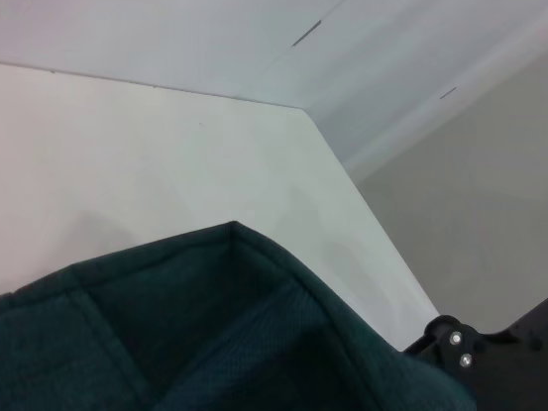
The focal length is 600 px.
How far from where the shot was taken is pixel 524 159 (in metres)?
1.430

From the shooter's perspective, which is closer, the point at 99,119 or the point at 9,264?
the point at 9,264

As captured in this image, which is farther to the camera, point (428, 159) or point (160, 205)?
point (428, 159)

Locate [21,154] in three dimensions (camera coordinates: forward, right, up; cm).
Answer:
(43.7, -18.1, 3.6)

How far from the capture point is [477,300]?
1511 millimetres

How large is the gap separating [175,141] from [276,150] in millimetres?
207

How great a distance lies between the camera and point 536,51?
4.411ft

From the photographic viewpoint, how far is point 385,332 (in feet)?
2.409

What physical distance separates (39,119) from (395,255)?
58.4cm

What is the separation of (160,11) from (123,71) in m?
0.085

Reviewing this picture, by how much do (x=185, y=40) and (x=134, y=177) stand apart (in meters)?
0.150

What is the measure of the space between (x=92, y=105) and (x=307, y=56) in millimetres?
316

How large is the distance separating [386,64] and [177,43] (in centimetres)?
44.5

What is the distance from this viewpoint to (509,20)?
1021mm

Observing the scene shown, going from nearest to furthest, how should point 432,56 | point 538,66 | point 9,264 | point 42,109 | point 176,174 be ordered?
point 9,264
point 42,109
point 176,174
point 432,56
point 538,66

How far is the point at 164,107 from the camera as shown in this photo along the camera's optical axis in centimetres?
63.0

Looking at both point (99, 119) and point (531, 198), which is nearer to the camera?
point (99, 119)

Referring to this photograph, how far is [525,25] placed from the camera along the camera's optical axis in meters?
1.098

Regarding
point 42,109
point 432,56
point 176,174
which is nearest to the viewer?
point 42,109

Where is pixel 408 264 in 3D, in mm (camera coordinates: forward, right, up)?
(1559, 348, -154)

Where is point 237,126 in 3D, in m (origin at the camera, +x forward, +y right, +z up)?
(0.736, -0.045, 0.097)

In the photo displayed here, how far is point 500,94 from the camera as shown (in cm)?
142.9

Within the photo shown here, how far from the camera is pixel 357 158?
4.583 ft
